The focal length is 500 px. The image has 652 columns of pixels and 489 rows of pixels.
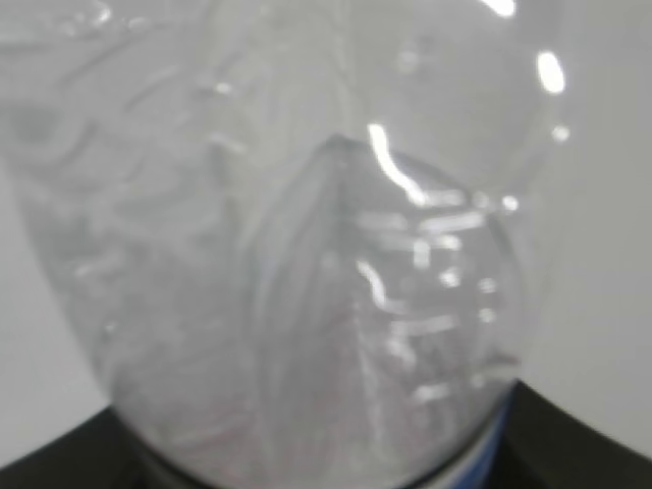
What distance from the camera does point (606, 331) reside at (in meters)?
0.23

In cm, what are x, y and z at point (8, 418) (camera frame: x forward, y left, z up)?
(21.1, 13.5, -8.1)

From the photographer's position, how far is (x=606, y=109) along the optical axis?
0.28 meters

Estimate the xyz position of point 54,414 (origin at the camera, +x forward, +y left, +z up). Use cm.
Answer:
(21.1, 11.5, -7.9)

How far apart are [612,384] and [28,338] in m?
0.26

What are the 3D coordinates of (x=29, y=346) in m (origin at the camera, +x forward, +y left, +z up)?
(0.222, 0.132, -0.054)

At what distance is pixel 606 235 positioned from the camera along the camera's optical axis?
0.26m

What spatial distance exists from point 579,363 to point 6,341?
262 millimetres

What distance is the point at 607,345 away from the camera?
0.23 metres

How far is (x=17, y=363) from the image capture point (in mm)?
218

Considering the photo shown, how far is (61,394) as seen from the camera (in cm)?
21.4

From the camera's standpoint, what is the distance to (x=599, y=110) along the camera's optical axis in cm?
28.2

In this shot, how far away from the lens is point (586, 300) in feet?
0.81

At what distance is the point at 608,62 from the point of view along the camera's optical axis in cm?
28.7
